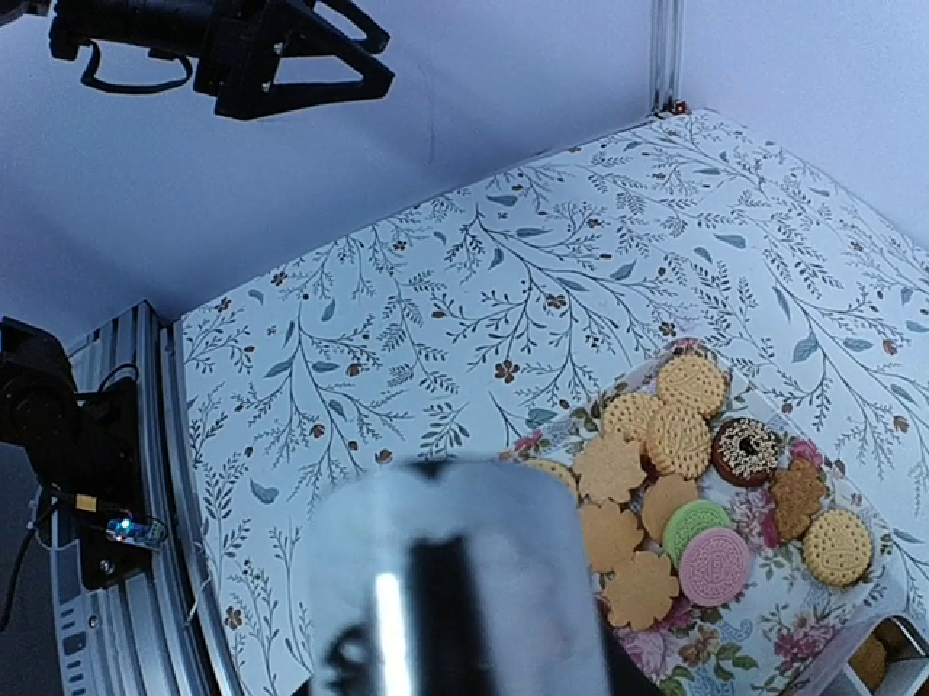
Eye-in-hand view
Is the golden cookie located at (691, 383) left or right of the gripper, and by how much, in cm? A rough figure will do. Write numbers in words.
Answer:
right: fifteen centimetres
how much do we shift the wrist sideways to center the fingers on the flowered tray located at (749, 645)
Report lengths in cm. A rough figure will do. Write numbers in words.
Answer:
right: fifteen centimetres
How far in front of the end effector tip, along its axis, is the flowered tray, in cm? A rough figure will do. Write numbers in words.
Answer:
five centimetres
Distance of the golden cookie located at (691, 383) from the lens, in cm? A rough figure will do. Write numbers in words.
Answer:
thirty centimetres
